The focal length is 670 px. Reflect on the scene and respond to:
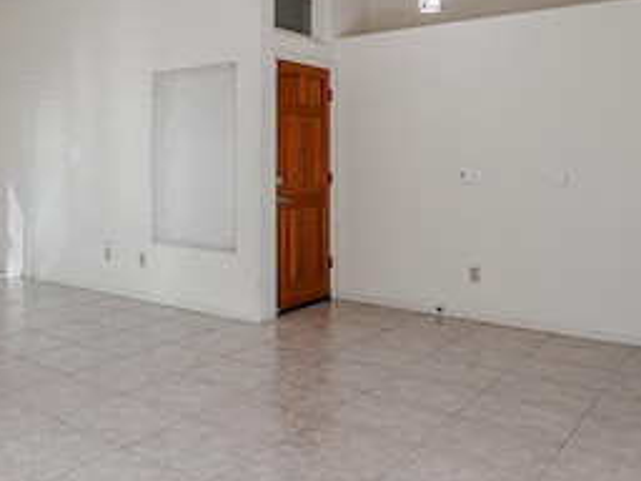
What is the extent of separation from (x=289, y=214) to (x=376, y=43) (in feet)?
5.49

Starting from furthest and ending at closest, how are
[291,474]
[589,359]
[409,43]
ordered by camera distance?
[409,43] > [589,359] > [291,474]

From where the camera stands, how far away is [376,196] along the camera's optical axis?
6092 mm

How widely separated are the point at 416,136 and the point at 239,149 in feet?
5.09

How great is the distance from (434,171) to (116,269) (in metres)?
2.88

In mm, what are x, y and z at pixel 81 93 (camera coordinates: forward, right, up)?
(5986, -2283, 1403)

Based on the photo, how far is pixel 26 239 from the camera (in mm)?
6617

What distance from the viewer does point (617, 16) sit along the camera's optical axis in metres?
5.10

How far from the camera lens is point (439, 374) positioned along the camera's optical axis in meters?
4.38

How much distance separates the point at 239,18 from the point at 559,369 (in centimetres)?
315

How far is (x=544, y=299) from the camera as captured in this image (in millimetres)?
5548

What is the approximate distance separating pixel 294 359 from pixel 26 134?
3953 mm

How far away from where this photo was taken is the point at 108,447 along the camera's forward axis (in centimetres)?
296

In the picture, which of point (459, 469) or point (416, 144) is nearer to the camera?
point (459, 469)

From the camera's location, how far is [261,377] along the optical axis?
406cm

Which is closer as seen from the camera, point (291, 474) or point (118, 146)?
point (291, 474)

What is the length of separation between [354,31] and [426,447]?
4.17 m

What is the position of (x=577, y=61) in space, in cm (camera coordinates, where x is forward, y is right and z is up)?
(525, 172, 130)

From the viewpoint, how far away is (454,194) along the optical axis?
19.0 ft

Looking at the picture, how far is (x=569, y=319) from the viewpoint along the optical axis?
18.0 ft

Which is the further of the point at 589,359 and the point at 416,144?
the point at 416,144

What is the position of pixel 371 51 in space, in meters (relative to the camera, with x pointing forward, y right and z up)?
(5.92, 0.40, 1.64)

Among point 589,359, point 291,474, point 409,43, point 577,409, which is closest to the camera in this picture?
point 291,474
